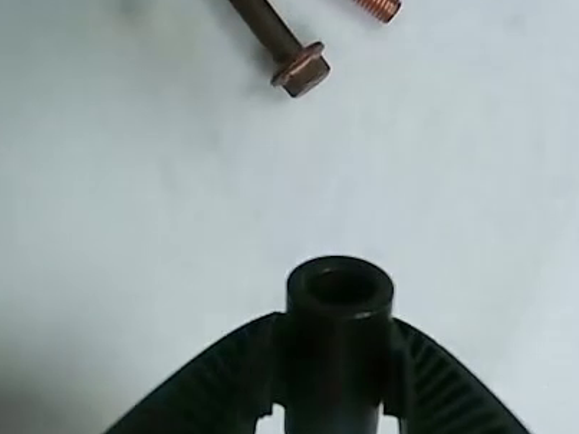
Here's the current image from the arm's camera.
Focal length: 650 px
From where this photo was taken, how far away is the spot at (x=368, y=26)?

0.215 m.

What's the distance from my viewpoint to the spot at (x=105, y=197)?

0.223 m.

Tell me how far into the scene the spot at (x=124, y=394) sits, measured from the camera.

0.231 m.

What is the direct line distance between the spot at (x=497, y=324) and the spot at (x=124, y=394)?

0.134 m.

the depth at the spot at (x=497, y=324)?

0.227 m.

How far into the scene is the spot at (x=22, y=361), counting from the camera?

0.230 m.

I'd like the distance from the camera to the spot at (x=503, y=339).

0.227 m.

